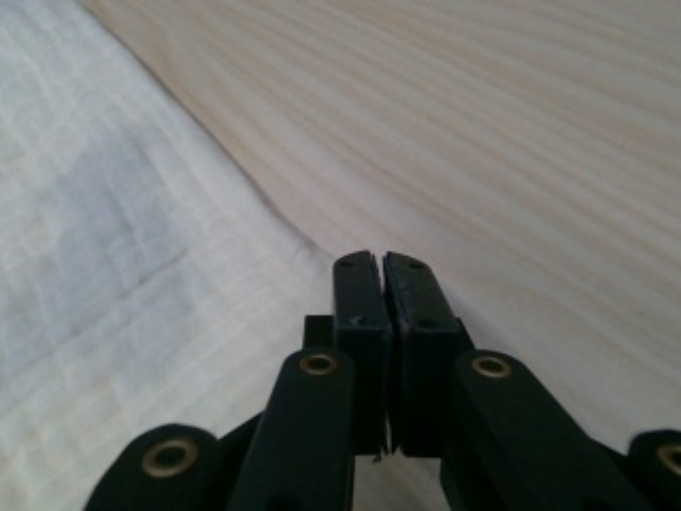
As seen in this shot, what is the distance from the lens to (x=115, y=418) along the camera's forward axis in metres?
0.109

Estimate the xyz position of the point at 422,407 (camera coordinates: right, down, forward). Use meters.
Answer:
(0.013, 0.025, 0.076)

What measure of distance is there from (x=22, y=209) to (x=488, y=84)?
154 millimetres

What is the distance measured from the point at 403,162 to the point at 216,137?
0.201 feet

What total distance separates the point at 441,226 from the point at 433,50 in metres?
0.073

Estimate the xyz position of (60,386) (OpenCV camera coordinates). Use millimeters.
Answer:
(-70, 33, 114)

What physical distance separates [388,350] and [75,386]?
8.4 cm

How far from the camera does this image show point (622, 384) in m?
0.106

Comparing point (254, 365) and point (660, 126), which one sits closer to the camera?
point (254, 365)

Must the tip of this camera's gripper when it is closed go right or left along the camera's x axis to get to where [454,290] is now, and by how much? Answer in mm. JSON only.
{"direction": "right", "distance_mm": 23}

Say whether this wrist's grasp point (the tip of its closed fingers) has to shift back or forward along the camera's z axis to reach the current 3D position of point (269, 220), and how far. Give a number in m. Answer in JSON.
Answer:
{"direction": "forward", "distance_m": 0.021}

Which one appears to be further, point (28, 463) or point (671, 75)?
point (671, 75)

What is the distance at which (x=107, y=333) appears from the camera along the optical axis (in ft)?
0.393

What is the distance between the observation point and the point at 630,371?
0.107 meters

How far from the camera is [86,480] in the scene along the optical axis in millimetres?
103

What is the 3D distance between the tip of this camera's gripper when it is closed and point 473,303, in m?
0.028

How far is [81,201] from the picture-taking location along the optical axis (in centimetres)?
14.1

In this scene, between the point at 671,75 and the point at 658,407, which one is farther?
the point at 671,75

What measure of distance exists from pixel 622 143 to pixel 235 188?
4.59 inches

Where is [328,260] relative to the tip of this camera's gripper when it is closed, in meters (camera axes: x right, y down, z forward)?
(-0.010, -0.007, 0.013)

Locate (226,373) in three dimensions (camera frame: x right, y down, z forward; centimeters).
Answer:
(-2.8, 2.9, 11.3)

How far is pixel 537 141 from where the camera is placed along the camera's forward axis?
141mm

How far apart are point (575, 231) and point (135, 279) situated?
12.1 cm

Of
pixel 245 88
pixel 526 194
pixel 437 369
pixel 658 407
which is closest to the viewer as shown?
pixel 437 369

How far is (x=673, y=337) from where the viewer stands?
0.111 metres

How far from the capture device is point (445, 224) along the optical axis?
12.9 cm

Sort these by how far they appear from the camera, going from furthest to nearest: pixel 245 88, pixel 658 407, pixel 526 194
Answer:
pixel 245 88 → pixel 526 194 → pixel 658 407
